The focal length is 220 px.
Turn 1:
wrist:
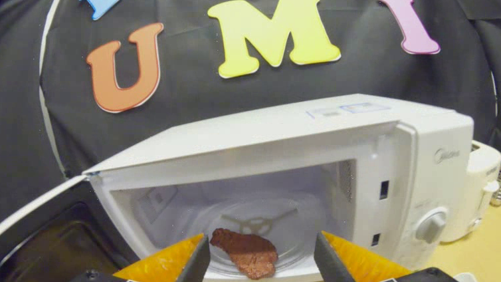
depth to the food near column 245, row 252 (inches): 11
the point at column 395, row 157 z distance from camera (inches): 6
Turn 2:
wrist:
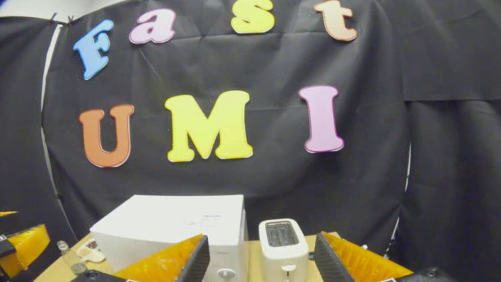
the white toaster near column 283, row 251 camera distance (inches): 18
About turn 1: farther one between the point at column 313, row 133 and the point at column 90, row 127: point at column 90, row 127
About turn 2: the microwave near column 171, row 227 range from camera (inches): 18
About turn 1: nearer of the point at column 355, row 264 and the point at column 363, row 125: point at column 355, row 264
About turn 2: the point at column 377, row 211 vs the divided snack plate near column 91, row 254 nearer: divided snack plate near column 91, row 254
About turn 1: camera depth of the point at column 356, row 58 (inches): 21
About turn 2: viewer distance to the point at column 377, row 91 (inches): 32
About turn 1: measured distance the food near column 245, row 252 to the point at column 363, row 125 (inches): 10
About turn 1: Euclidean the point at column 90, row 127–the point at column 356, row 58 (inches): 36
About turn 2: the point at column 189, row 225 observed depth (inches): 18
